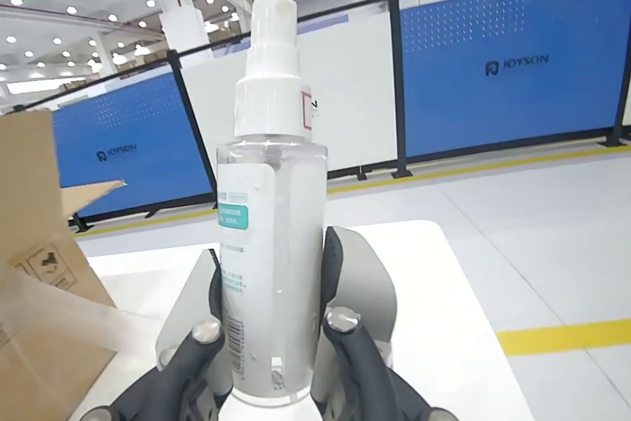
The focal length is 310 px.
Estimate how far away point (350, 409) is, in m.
0.074
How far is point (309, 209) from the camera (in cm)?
9.9
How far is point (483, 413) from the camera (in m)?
0.218
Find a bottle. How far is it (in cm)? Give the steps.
Location: (271, 173)
Opposite edges: (217, 199), (324, 201)
Size in the image = √((324 − 217)² + (201 − 199)²) = 107 px
Real size ≈ 3.5 cm
Depth = focal length × real size ÷ size in the image = 310 × 3.5 ÷ 107 = 10.1 cm
